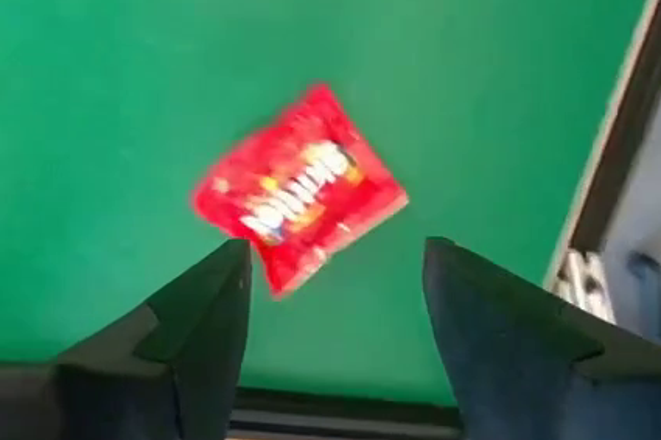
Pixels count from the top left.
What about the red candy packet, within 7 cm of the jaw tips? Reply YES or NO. NO.
